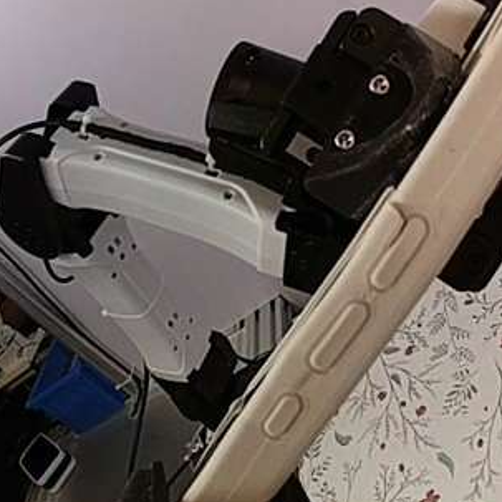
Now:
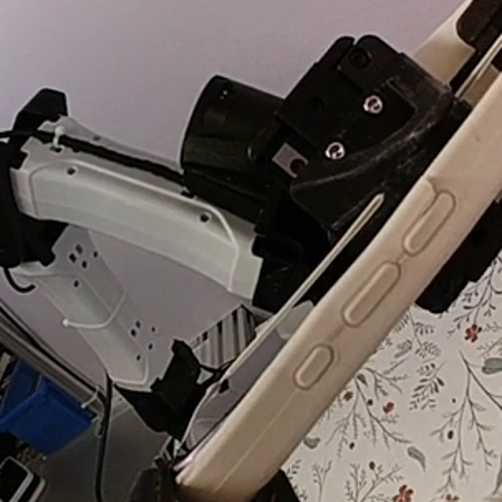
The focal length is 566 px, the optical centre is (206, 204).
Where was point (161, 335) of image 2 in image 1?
[198, 326]
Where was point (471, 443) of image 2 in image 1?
[500, 453]
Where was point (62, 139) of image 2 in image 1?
moved
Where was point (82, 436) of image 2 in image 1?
[114, 417]
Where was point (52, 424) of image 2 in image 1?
[85, 404]
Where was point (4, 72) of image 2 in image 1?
[49, 56]
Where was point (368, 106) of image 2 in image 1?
moved
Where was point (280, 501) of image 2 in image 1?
on the gripper
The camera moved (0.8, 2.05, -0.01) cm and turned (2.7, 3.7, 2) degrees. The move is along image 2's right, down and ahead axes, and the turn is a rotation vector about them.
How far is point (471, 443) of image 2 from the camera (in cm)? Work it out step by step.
In image 1: (500, 453)
Lens distortion: too large to triangulate
Estimated depth ≈ 39.2 cm
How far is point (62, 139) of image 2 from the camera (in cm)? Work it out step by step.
In image 1: it moved, so can't triangulate
Estimated depth ≈ 37.6 cm
